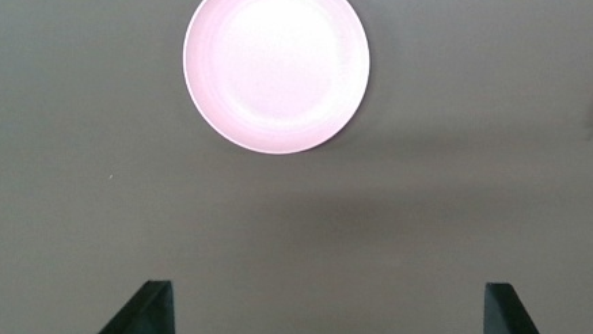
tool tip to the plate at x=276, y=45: 43.0 centimetres
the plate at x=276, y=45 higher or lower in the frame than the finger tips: higher
